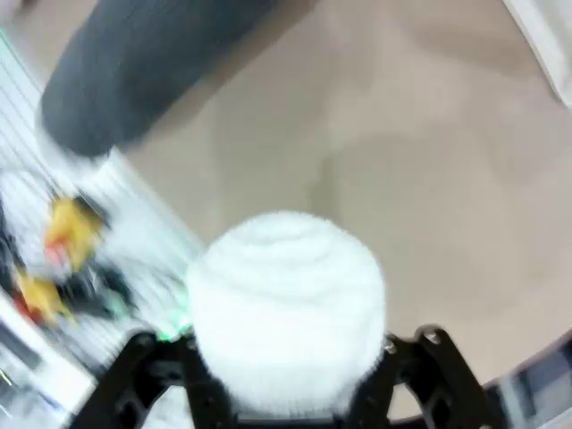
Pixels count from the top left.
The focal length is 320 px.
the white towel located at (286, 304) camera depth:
3 inches
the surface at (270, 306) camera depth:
3 inches
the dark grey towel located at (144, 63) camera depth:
5 inches
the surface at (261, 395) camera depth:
3 inches
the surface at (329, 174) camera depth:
9 inches
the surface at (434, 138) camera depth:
8 inches
